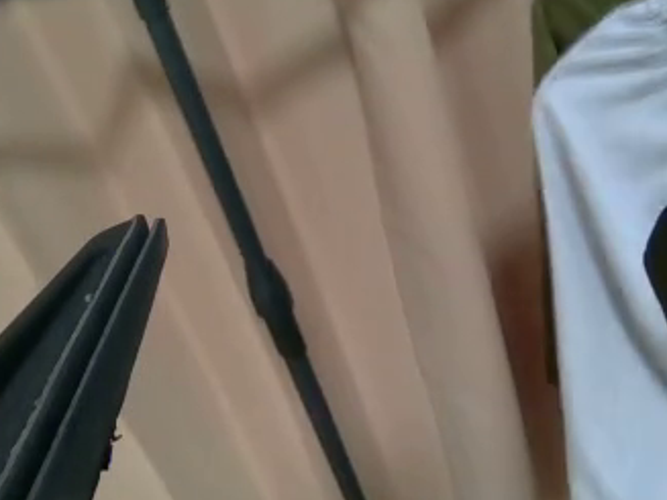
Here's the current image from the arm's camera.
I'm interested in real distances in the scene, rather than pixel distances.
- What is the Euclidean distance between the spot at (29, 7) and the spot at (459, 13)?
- roughly 42.0 centimetres
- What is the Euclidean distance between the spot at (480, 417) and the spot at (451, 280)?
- roughly 23.8 centimetres
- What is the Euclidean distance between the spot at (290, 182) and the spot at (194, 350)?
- roughly 22.7 centimetres
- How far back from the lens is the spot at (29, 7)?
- roughly 58.8 centimetres
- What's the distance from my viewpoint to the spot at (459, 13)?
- roughly 71.0 centimetres
